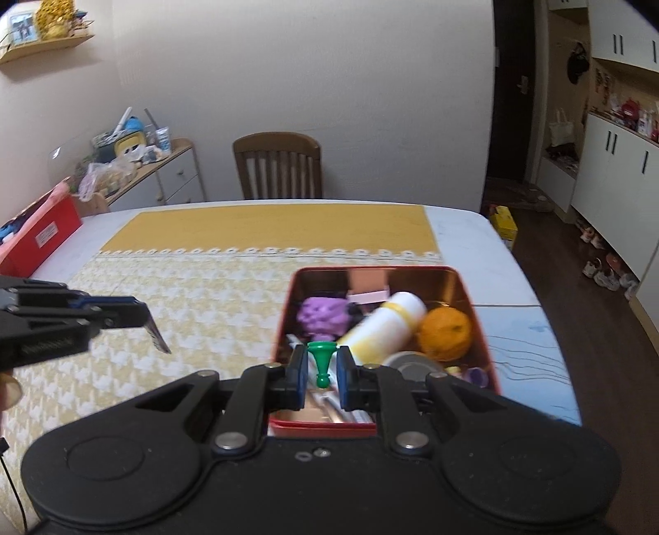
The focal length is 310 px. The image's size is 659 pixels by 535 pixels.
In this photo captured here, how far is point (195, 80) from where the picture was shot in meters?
1.019

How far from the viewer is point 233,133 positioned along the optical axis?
1.177m

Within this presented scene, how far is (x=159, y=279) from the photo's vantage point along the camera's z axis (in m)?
0.448

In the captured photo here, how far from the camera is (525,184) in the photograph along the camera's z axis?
2420 millimetres

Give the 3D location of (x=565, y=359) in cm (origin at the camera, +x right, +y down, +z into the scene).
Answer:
(110.5, 36.1, 104.2)

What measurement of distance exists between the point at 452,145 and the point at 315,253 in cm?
98.5

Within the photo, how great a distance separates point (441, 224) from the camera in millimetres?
516

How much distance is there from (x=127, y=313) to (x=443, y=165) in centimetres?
128.3

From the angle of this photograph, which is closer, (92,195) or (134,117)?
(92,195)

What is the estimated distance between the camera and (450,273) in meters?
0.316

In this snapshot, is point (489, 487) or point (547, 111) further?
point (547, 111)

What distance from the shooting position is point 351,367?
0.351 ft

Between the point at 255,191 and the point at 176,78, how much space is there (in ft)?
2.179

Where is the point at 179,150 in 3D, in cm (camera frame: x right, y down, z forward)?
(-62.1, -56.1, 113.1)

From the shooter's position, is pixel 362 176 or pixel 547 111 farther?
pixel 547 111

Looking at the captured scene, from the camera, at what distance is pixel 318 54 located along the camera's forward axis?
94.0 centimetres

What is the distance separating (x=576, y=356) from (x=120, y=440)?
63.42 inches

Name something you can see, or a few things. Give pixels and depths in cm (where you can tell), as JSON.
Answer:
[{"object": "red case", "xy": [41, 238]}, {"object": "wooden chair", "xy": [278, 164], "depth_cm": 119.8}, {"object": "cluttered sideboard", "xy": [136, 161]}, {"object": "purple toy", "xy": [323, 315], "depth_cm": 29.6}, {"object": "orange ball", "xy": [446, 331], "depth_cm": 26.3}, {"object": "red box", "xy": [284, 312], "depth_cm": 28.5}]
